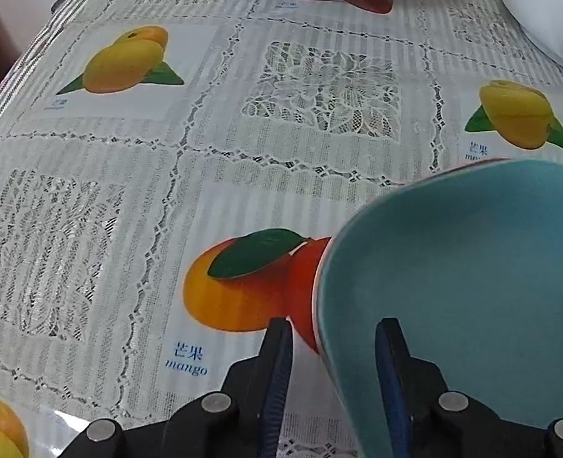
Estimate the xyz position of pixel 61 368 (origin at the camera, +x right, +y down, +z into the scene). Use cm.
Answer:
(-9.5, 5.8, 13.7)

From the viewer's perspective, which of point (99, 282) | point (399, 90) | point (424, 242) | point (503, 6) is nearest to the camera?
point (424, 242)

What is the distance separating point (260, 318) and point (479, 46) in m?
0.239

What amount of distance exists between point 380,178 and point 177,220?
0.312 feet

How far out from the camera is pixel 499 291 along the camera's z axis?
0.130m

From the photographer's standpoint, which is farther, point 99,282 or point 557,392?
point 99,282

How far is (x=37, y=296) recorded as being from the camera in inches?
5.93

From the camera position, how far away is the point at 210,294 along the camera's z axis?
15.3 cm

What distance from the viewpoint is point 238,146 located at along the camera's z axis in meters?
0.184

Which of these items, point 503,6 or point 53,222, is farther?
point 503,6

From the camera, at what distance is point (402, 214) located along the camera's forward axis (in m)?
0.130

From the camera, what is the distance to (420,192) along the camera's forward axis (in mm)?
129

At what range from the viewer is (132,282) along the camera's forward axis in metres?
0.154

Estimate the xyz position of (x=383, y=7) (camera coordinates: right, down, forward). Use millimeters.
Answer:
(72, -168, 248)

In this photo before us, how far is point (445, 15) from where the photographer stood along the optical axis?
0.247 meters

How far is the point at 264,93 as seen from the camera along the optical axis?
200 millimetres

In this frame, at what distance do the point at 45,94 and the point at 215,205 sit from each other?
0.152 m

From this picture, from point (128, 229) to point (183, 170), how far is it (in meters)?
0.038

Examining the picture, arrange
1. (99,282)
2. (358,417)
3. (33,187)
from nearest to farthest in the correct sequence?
(358,417), (99,282), (33,187)

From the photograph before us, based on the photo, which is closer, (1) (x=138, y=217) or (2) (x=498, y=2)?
(1) (x=138, y=217)

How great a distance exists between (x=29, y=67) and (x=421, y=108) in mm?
272

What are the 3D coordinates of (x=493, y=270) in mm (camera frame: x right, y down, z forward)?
(81, 16, 132)

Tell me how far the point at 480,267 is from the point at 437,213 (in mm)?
28
